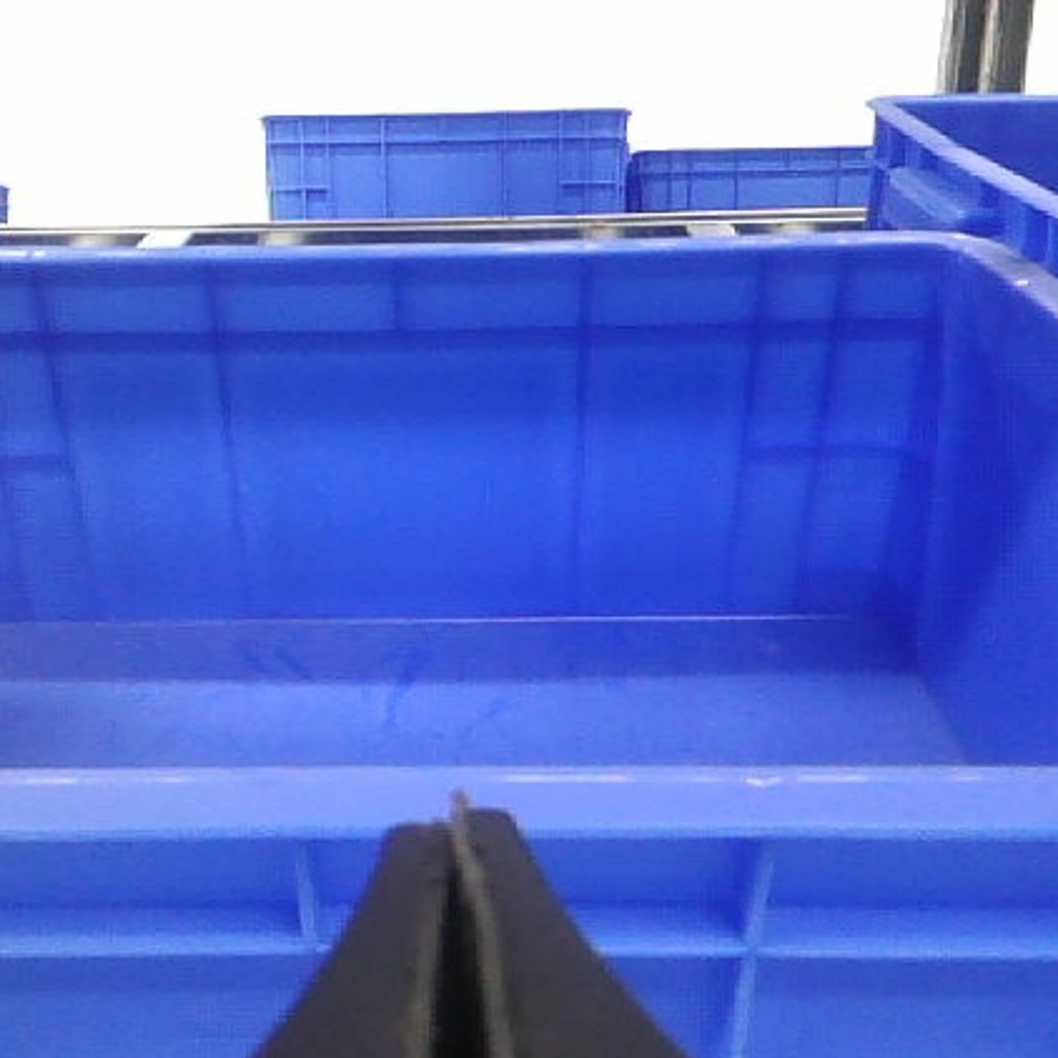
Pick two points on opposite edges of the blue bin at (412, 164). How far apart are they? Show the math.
True size ~ 41.8 cm
Edges: (270, 168), (626, 161)
Size in pixels = sqrt((626 - 270)**2 + (168 - 161)**2) = 356 px
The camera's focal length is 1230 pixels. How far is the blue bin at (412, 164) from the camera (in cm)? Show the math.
Depth = focal length * true size / size in pixels = 1230 * 41.8 / 356 = 144.4 cm
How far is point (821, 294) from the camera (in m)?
0.46
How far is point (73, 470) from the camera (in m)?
0.49
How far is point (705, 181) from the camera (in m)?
1.77
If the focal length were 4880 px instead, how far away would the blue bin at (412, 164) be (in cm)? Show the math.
Depth = focal length * true size / size in pixels = 4880 * 41.8 / 356 = 573.0 cm
